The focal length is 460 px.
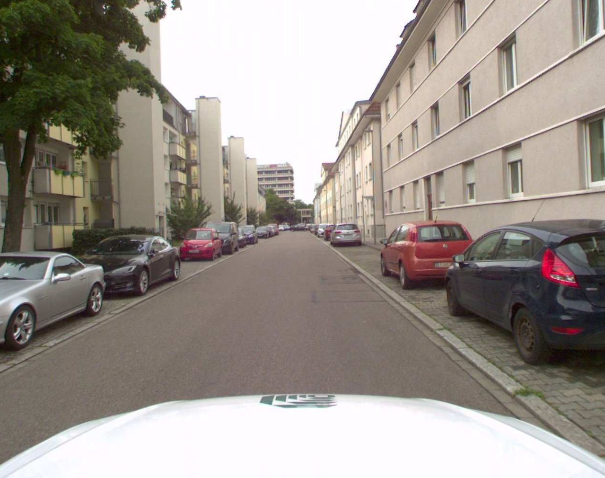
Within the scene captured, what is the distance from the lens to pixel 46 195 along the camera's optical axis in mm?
23158

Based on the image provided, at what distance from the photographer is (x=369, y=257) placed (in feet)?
63.0

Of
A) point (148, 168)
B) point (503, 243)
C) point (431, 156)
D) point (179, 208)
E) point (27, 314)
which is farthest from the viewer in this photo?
point (179, 208)

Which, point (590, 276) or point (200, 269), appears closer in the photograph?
point (590, 276)

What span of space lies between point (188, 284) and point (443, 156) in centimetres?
1178

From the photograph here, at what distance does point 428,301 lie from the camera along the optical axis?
8.62 m

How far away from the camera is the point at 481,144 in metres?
15.2

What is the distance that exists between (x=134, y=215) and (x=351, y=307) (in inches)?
902

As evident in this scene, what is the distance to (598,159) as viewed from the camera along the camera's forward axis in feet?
33.2

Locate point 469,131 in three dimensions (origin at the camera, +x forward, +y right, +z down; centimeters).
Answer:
(1620, 586, -376)

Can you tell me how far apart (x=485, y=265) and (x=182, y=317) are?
201 inches

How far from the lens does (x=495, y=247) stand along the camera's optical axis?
5.83m

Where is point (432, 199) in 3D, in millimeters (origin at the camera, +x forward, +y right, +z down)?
(21027, 5897, -1772)

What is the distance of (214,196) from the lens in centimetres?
5228

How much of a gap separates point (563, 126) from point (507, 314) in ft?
23.7

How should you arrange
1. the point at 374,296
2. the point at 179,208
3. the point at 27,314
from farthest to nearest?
the point at 179,208
the point at 374,296
the point at 27,314

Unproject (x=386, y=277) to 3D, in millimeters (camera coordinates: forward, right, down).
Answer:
(12340, 2230, 996)

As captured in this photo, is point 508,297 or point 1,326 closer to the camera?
point 508,297

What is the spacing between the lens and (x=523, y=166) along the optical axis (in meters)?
12.5

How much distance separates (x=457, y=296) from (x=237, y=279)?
758 cm

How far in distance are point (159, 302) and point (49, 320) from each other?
9.25 feet

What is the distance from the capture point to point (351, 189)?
52529mm

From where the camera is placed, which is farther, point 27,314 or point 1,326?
point 27,314
